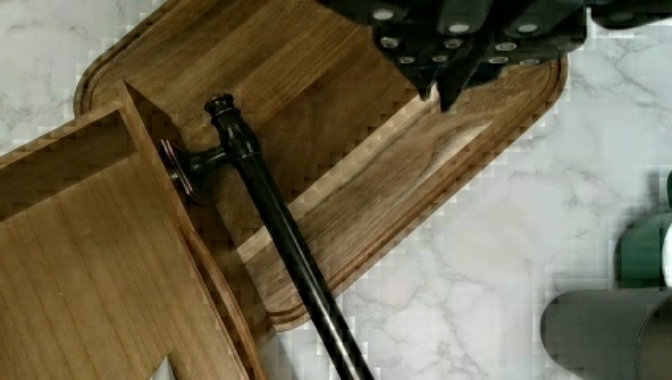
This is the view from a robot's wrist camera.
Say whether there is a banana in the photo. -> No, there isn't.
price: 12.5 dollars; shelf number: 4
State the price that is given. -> The price is 12.5 dollars.
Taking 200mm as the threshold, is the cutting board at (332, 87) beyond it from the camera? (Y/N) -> Y
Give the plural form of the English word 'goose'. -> The plural of 'goose' is 'geese'.
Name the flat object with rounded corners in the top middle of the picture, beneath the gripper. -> It is a wooden board that looks like a cutting board.
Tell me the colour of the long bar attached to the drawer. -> The long bar is black.
